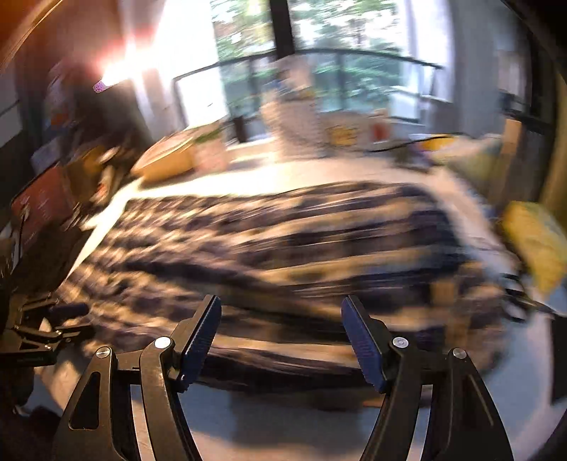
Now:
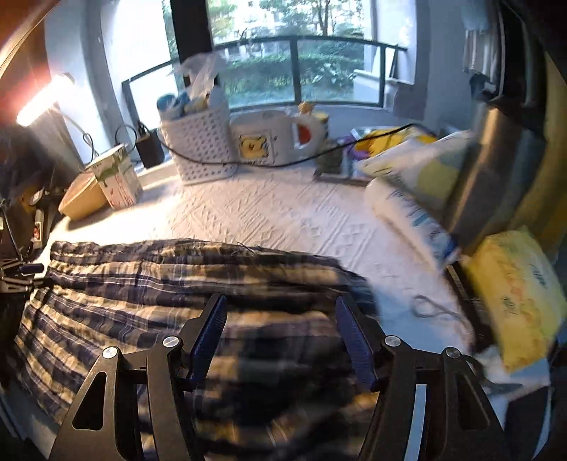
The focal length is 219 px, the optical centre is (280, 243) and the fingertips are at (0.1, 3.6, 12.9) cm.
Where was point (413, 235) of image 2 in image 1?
[468, 202]
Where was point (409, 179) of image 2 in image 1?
[461, 165]
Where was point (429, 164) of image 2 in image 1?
[475, 154]
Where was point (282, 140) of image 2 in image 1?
[366, 134]
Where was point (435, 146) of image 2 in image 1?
[478, 142]
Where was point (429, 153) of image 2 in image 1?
[475, 146]
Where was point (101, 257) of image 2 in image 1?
[209, 202]
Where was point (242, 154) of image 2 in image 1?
[333, 141]
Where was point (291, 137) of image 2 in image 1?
[371, 132]
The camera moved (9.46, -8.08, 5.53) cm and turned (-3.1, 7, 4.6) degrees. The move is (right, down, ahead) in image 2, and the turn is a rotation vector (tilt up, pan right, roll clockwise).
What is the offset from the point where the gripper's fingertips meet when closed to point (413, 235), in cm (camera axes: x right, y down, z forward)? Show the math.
Match in image 1: (468, 202)
Lens distortion: too large to triangulate
Estimated depth ≈ 18.5 cm
Right of the camera ≈ 12.9 cm
Down from the camera ≈ -0.8 cm
Offset = (right, down, depth) - fingertips = (12.9, -0.8, 18.5) - (0.1, 3.6, 12.9) = (12.8, -4.4, 5.6) cm
Between the fingers? no
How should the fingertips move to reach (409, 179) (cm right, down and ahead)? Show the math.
Match in image 1: (461, 165)
Lens distortion: too large to triangulate
Estimated depth ≈ 17.6 cm
Right of the camera ≈ 12.2 cm
Down from the camera ≈ -6.1 cm
Offset = (right, down, depth) - fingertips = (12.2, -6.1, 17.6) - (0.1, 3.6, 12.9) = (12.1, -9.7, 4.7) cm
Between the fingers? no
